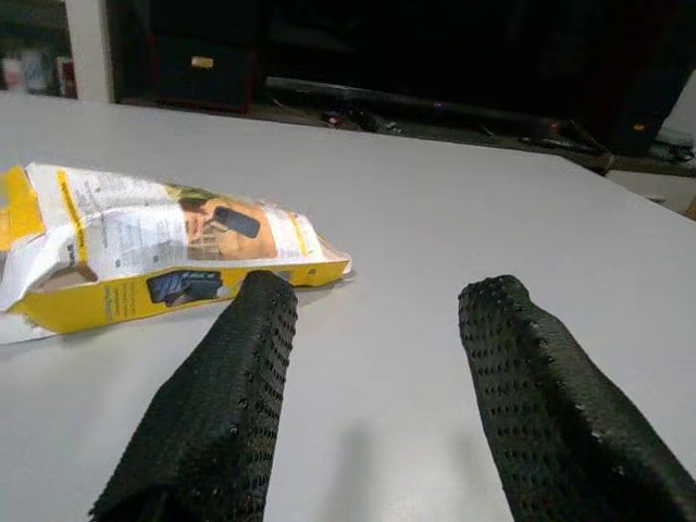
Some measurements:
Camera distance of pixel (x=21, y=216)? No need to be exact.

around 21cm

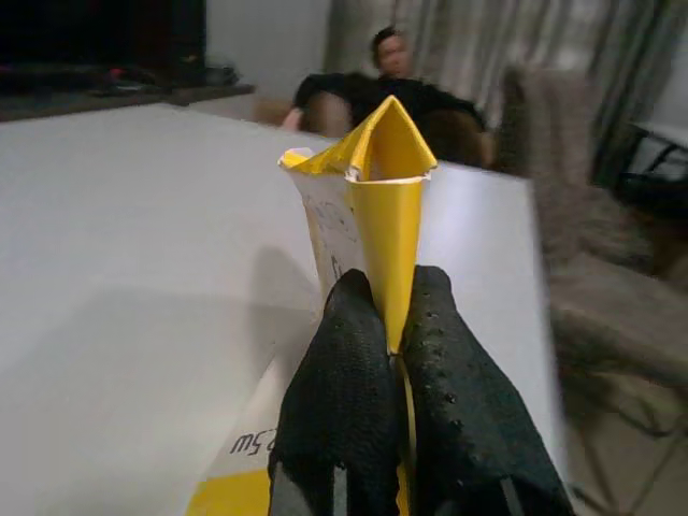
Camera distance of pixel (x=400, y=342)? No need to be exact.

around 8cm

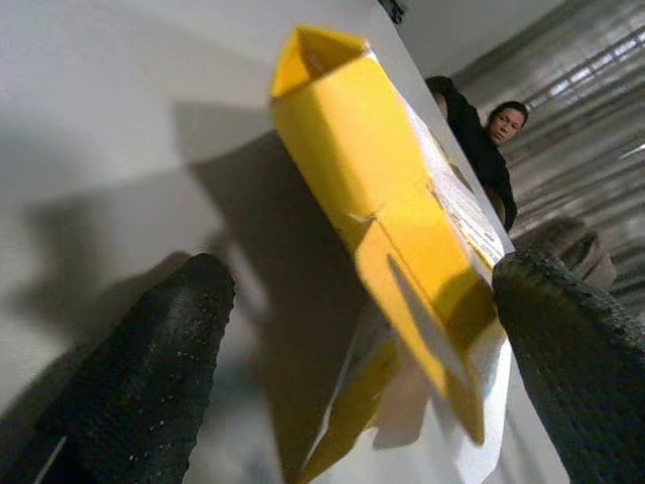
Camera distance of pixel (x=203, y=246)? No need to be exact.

around 11cm

